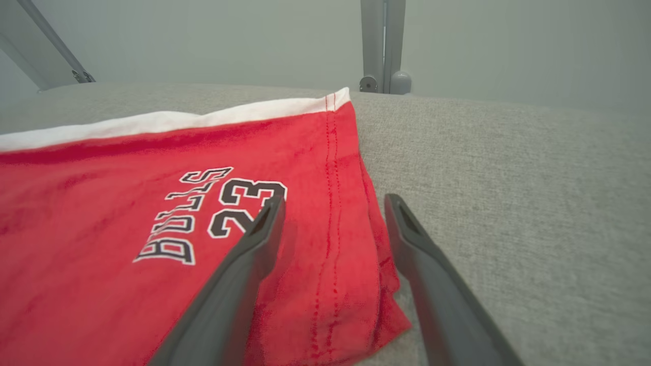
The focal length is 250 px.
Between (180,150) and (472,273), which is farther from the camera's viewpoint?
(180,150)

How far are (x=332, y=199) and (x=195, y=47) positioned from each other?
2.108 ft

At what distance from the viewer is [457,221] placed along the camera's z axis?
118 mm

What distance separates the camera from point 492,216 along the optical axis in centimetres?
11.8

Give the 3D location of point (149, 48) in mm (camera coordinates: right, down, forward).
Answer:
(-459, -348, 632)

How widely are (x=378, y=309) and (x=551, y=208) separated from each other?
10.0cm

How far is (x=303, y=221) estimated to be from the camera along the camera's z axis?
0.388 feet

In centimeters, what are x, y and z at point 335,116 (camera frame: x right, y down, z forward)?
(0.6, -4.4, 16.5)

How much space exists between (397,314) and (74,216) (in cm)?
16.3

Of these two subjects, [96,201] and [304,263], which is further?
[96,201]

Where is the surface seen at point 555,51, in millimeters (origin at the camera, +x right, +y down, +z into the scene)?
(344, -198, 363)

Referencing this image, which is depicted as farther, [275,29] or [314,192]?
[275,29]

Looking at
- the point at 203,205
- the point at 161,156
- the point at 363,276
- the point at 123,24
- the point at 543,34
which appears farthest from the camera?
the point at 123,24

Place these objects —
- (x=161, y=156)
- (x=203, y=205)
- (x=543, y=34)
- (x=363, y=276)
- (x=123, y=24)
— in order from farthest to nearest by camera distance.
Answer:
(x=123, y=24) > (x=543, y=34) > (x=161, y=156) > (x=203, y=205) > (x=363, y=276)

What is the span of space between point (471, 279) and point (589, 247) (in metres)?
0.056

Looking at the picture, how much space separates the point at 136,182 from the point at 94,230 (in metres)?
0.033

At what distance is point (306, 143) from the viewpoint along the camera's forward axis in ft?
0.511

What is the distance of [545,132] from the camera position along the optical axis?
16.3cm

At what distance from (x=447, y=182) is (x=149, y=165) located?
0.176m

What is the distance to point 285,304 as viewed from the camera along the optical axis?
3.62 inches

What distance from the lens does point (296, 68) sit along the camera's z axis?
1.743 ft

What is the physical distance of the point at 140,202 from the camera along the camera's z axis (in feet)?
0.432

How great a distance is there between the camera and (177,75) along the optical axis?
66.4 centimetres
